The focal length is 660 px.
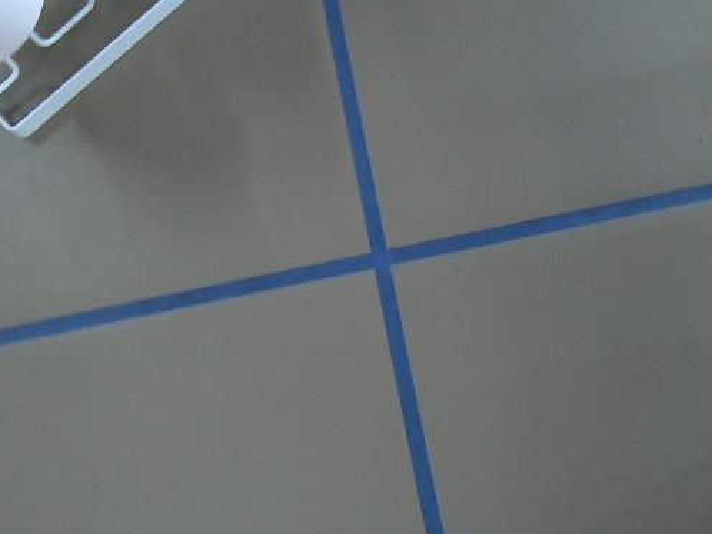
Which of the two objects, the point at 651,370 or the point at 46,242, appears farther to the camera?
the point at 46,242

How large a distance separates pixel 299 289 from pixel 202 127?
0.119m

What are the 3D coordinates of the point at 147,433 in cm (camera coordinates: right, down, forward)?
(-12.1, 9.7, 39.1)

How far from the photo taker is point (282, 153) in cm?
41.4

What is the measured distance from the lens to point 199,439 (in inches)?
15.32

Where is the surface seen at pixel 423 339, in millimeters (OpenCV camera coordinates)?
(40, 43, 391)

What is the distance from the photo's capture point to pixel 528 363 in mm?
385

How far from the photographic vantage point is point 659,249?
15.39 inches

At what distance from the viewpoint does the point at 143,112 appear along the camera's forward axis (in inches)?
16.67

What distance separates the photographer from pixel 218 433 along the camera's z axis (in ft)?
1.277

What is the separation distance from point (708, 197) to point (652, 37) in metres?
0.107

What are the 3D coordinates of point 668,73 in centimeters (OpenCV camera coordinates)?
(19.4, -12.0, 40.8)

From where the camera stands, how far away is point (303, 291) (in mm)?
399

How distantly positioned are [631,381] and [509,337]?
74 millimetres

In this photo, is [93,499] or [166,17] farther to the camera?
[166,17]

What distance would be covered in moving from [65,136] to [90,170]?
29 mm

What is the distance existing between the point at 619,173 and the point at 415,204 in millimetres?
126

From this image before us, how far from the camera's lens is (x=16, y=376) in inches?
15.80

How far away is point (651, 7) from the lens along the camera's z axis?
41.5 centimetres

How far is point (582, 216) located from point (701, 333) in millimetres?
97
